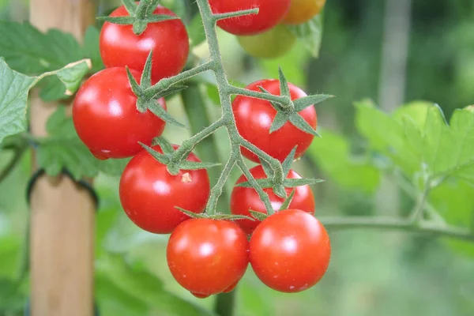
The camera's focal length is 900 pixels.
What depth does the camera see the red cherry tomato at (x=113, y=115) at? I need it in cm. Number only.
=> 28
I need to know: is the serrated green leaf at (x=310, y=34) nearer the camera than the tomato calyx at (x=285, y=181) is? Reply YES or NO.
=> NO
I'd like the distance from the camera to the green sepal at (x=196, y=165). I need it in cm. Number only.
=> 28
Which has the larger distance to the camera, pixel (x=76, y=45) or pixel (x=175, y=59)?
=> pixel (x=76, y=45)
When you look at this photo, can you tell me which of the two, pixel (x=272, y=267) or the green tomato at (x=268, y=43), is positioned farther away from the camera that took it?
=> green tomato at (x=268, y=43)
